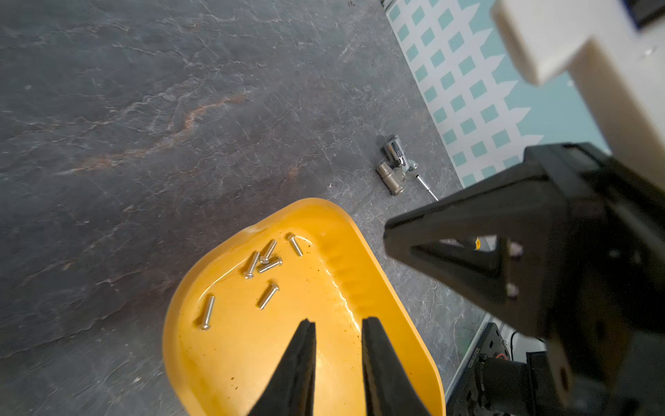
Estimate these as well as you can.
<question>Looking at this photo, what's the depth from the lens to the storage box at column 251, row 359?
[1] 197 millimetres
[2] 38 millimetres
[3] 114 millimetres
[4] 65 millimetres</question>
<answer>1</answer>
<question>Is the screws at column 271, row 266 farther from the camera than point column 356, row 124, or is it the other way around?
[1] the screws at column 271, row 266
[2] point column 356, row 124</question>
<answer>2</answer>
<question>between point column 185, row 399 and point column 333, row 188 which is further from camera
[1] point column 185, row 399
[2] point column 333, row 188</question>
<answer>2</answer>
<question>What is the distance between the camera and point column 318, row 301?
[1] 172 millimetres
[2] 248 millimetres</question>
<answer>2</answer>
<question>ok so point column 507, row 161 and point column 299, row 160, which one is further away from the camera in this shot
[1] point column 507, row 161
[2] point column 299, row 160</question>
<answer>1</answer>
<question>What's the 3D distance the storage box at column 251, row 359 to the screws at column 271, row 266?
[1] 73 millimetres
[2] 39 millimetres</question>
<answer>1</answer>
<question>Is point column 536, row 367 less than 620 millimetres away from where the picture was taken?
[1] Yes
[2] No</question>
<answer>1</answer>
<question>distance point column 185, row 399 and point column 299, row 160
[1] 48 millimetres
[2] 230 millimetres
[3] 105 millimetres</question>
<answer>2</answer>
